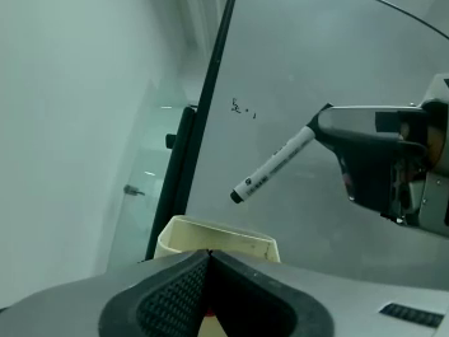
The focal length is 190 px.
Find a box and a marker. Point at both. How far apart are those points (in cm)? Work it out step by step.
Box: at (228, 242), depth ~ 20.9 cm
Marker: at (274, 167), depth ~ 18.9 cm
Offset across the image ~ 9.8 cm
Depth offset = 20.9 - 18.9 = 2.0 cm
Total distance = sqrt(offset across the image**2 + depth offset**2) = sqrt(9.8**2 + 2.0**2) = 10.0 cm
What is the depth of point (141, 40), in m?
1.694
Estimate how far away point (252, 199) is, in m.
0.278
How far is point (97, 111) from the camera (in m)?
1.347
